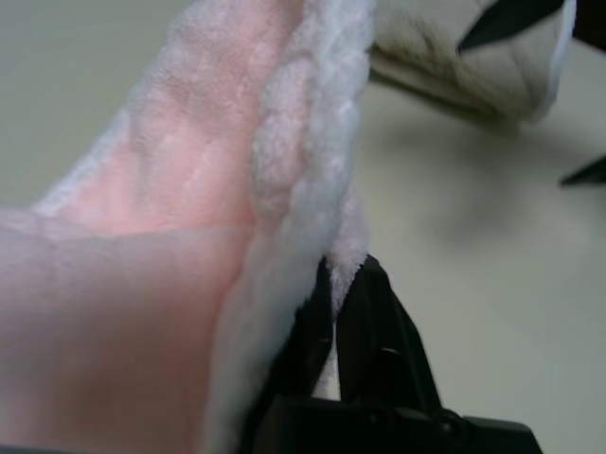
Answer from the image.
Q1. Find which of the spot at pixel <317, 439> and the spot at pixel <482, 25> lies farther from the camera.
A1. spot at pixel <482, 25>

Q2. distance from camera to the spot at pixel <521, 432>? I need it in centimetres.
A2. 7.9

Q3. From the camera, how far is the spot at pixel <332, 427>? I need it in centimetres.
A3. 7.0

